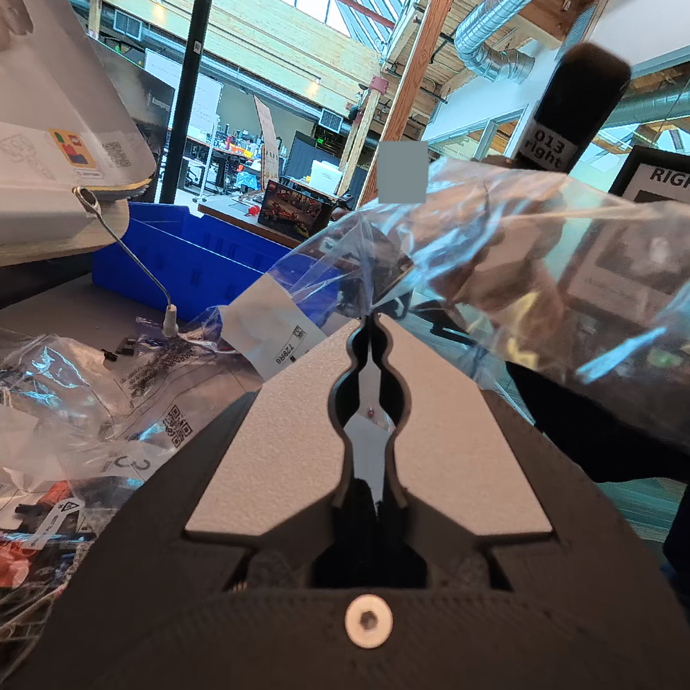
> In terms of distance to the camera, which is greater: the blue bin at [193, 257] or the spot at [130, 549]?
blue bin at [193, 257]
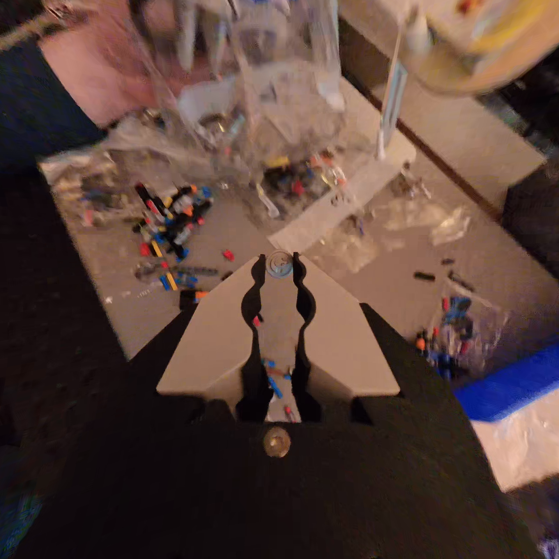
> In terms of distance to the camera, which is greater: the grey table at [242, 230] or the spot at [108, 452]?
grey table at [242, 230]
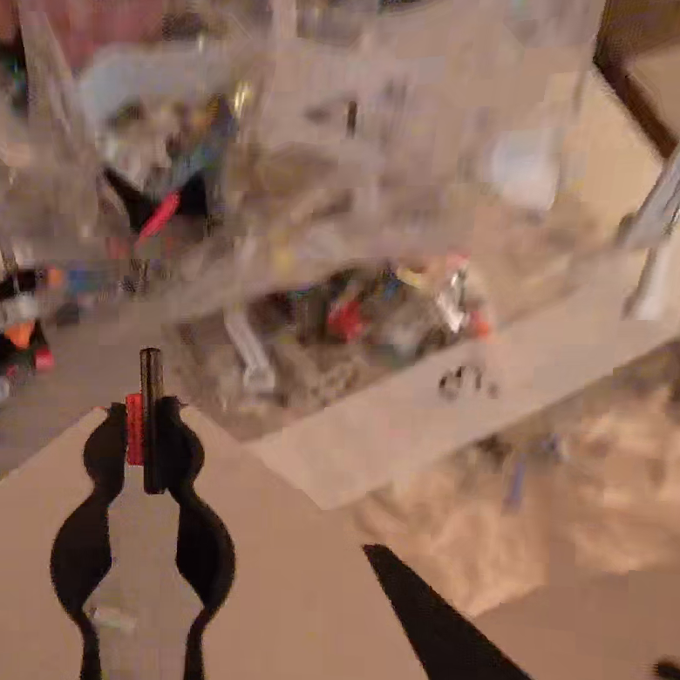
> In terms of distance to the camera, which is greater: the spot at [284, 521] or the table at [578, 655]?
table at [578, 655]
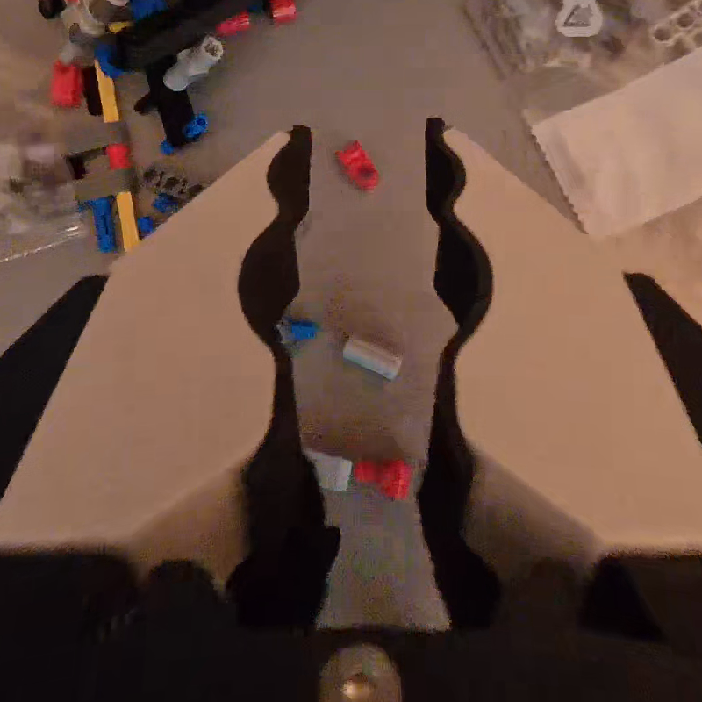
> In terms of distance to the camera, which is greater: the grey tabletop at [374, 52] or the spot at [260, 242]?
grey tabletop at [374, 52]
